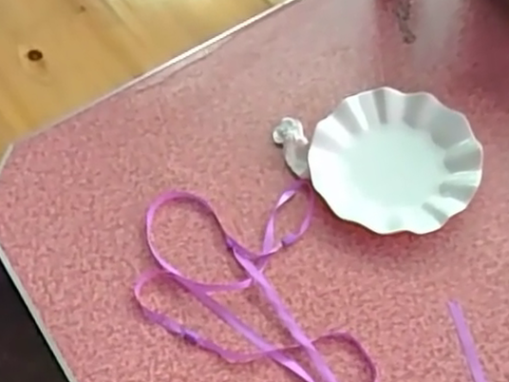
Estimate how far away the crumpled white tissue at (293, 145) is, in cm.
74.7
